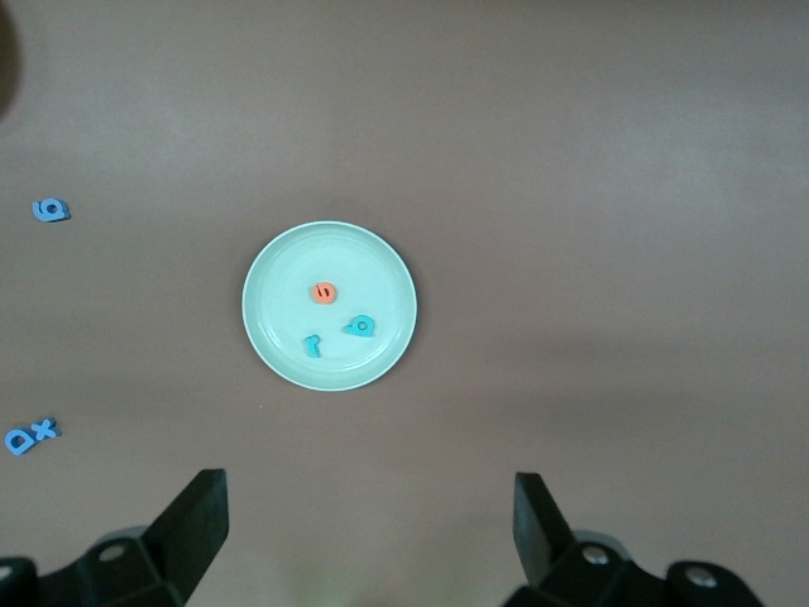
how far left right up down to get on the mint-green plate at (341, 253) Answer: 61 mm left, 72 mm up.
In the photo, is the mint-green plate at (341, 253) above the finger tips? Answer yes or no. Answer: Yes.
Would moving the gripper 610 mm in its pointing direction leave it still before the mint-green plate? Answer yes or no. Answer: No.
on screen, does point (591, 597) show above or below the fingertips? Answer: Below.
